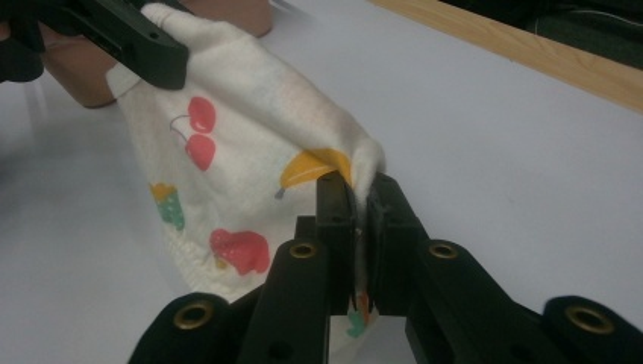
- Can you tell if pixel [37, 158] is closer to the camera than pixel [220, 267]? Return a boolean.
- false
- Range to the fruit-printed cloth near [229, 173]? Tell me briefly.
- 11.6 centimetres.
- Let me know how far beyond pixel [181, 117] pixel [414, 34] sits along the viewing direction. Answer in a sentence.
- Pixel [414, 34] sits 25.8 centimetres further back.
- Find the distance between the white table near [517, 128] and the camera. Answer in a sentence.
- It's 27.2 centimetres away.
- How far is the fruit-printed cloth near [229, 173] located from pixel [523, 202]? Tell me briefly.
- Roughly 20.7 centimetres.
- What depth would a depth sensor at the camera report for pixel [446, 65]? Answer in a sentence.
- I'd say 33.8 centimetres.
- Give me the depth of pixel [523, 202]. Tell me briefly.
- Maybe 22.8 centimetres.
